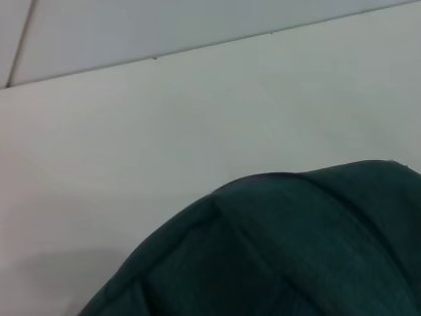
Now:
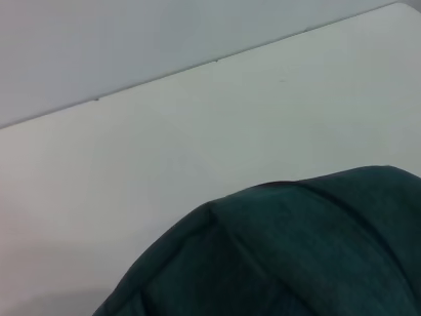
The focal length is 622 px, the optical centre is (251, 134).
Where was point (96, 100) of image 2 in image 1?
[153, 59]
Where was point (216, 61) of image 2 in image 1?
[270, 33]
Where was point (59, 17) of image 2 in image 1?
out of view
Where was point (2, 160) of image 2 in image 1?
[63, 107]
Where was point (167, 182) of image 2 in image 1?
[214, 146]
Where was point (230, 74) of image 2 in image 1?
[283, 48]
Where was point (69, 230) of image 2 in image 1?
[119, 180]
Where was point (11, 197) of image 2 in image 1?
[69, 143]
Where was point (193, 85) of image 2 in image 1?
[246, 55]
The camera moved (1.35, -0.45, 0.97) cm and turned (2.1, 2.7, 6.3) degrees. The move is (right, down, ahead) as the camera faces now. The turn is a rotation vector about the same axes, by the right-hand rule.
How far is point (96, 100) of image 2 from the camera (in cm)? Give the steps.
Match in image 1: (153, 59)
Lens distortion: small
Corrected for the turn = (153, 59) rotated by (-2.1, -2.7, -6.3) degrees = (117, 94)
Disparity in x = 117 − 96 = 21 px
Pixels from centre = 117 − 251 = -134 px
Depth = (focal length × move right − pixels from centre × move ahead) ÷ disparity = (622 × 1.35 − (-134) × 0.97) ÷ 21 = (839.7 − (-129.98)) ÷ 21 = 969.68 ÷ 21 = 46.2 cm
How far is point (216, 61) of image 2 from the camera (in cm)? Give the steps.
Match in image 1: (270, 33)
Lens distortion: small
Corrected for the turn = (270, 33) rotated by (-2.1, -2.7, -6.3) degrees = (231, 56)
Disparity in x = 231 − 216 = 15 px
Pixels from centre = 231 − 251 = -20 px
Depth = (focal length × move right − pixels from centre × move ahead) ÷ disparity = (622 × 1.35 − (-20) × 0.97) ÷ 15 = (839.7 − (-19.4)) ÷ 15 = 859.1 ÷ 15 = 57.3 cm
